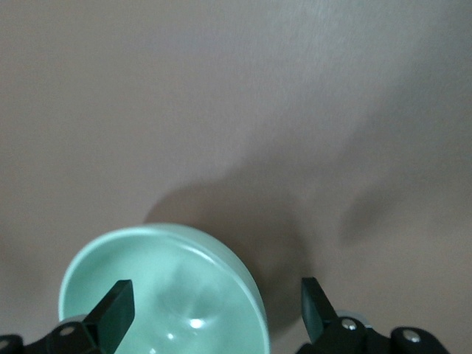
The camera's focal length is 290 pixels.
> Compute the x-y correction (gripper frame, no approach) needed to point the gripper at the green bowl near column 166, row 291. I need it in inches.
1.6 inches left and 1.2 inches down.
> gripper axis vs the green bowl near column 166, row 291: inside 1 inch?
No.
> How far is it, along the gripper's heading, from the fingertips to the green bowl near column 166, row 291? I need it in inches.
Approximately 1.7 inches.
